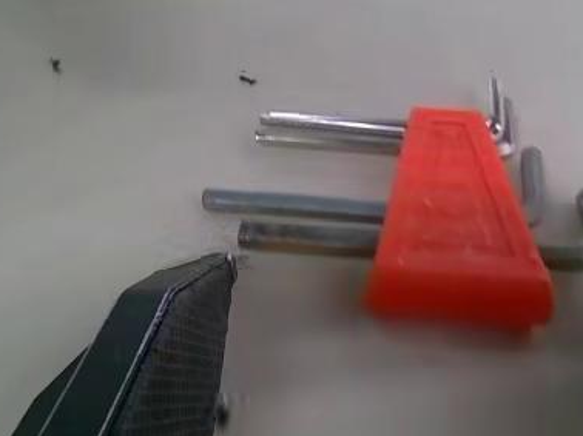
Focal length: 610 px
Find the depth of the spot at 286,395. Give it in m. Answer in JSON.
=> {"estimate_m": 0.094}
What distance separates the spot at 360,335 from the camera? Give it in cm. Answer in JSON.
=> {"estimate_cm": 10.1}
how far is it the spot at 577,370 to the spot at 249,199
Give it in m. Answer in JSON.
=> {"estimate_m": 0.065}
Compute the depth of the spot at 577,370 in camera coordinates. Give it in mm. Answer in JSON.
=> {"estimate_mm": 94}
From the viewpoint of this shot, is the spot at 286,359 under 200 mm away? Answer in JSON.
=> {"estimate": true}
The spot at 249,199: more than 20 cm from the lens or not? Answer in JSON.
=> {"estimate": false}
